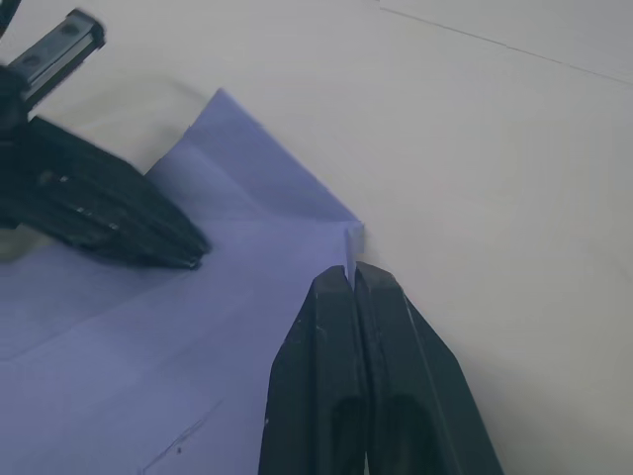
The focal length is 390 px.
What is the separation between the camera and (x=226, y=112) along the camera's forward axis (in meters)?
0.150

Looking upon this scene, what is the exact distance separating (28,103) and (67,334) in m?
0.088

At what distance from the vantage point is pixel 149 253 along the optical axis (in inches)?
5.10

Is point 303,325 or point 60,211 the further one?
point 60,211

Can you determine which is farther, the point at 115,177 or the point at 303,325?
the point at 115,177

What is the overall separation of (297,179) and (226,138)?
0.115 ft

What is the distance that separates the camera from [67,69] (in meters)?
0.150

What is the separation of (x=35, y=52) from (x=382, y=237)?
14.7 centimetres

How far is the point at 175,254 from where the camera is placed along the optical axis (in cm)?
13.0

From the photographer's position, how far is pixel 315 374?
0.061 m

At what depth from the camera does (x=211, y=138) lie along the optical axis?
14.9cm

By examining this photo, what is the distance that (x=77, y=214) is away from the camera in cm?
12.4

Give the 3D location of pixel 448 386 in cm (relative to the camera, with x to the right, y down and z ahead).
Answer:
(2.1, 2.4, 6.1)

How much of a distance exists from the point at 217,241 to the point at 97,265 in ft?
0.146

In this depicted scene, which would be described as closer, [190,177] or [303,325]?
[303,325]

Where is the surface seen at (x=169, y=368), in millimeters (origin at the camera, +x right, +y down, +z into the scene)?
(-43, 39, 113)

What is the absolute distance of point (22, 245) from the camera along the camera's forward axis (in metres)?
0.142

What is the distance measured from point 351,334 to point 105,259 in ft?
0.362

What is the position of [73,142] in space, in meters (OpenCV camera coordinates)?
(-0.086, -0.033, 0.135)

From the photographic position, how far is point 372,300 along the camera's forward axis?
0.073m

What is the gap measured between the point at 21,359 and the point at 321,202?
0.350 ft
